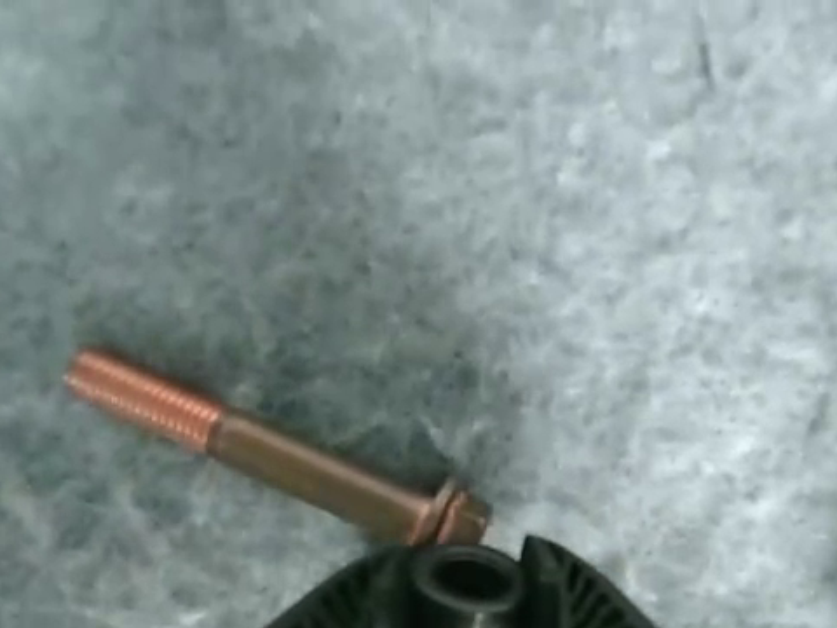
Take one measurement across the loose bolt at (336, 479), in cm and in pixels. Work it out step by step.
Actual size ≈ 7.4 cm
Opposite edges: (65, 381), (483, 533)
Size in the image = √((483 - 65)² + (533 - 381)²) = 445 px
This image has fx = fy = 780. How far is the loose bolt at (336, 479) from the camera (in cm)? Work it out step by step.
Distance = focal length × actual size / size in the image = 780 × 7.4 / 445 = 13.0 cm
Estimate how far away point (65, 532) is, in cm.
13.9
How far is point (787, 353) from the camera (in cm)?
12.8
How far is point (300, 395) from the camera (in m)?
0.133
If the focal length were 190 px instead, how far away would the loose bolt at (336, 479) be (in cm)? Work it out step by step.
Distance = focal length × actual size / size in the image = 190 × 7.4 / 445 = 3.2 cm
